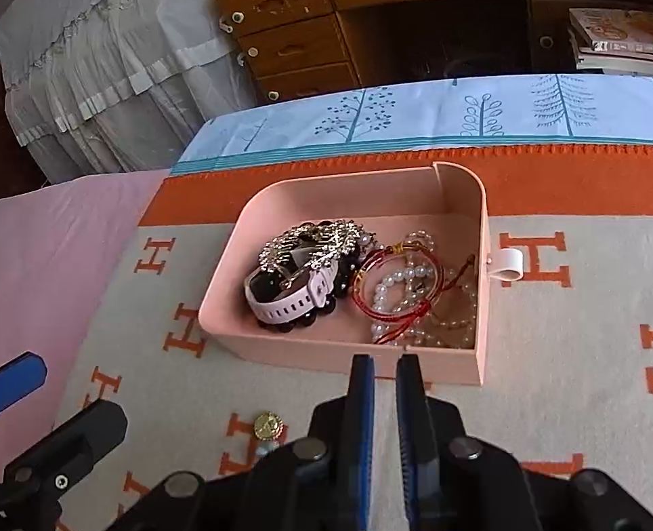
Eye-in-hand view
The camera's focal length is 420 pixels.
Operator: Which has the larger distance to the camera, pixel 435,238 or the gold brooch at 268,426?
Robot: pixel 435,238
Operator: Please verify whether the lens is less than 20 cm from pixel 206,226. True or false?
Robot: false
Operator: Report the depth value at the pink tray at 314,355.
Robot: 23.3 cm
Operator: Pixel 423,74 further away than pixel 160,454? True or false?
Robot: true
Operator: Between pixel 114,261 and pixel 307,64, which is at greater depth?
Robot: pixel 307,64
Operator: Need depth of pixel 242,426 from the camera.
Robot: 25.7 cm
